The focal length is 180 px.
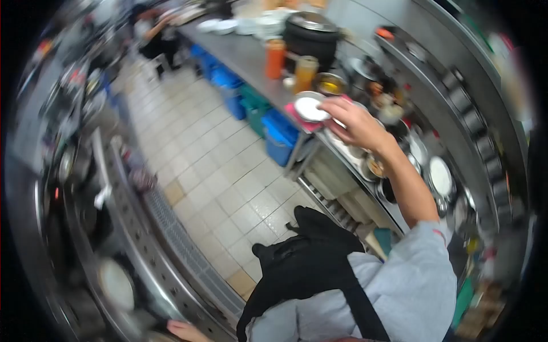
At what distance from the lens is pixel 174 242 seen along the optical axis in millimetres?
1460

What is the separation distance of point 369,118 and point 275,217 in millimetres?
1438

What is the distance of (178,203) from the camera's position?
5.370 ft

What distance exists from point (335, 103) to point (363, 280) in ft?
1.077

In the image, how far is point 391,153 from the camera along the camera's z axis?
0.303m

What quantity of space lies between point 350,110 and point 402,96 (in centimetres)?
82.9

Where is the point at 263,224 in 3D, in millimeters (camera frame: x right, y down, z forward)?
(-115, 508, 1599)

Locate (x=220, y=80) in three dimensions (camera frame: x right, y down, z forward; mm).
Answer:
(-484, -797, 1353)

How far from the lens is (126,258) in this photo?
0.567 metres

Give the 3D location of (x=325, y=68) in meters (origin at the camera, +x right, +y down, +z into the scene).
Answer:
(0.303, -0.618, 0.903)

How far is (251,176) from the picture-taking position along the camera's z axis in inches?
66.70

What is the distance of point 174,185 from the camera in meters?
1.674

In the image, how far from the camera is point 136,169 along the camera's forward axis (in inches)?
59.70

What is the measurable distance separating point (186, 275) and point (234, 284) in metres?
0.479

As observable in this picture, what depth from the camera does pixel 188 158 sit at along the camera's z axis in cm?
181.6

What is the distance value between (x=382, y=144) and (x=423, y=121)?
2.973 ft

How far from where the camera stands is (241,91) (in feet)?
4.302
